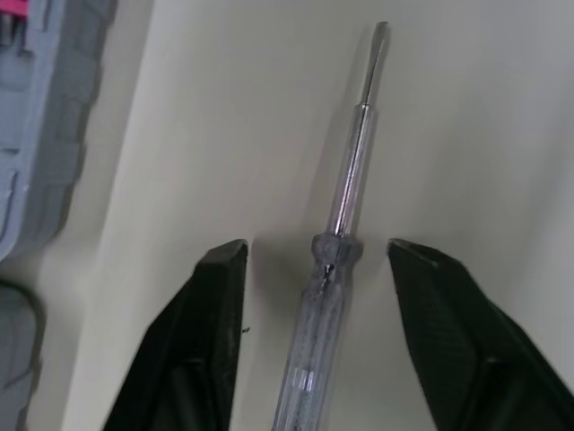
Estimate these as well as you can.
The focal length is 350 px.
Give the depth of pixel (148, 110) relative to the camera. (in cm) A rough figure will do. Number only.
11
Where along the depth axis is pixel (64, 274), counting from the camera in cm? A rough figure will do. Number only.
11
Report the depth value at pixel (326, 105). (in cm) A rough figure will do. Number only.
10
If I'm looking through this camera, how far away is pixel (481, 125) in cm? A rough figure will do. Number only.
10
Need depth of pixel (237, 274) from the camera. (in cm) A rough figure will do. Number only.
9
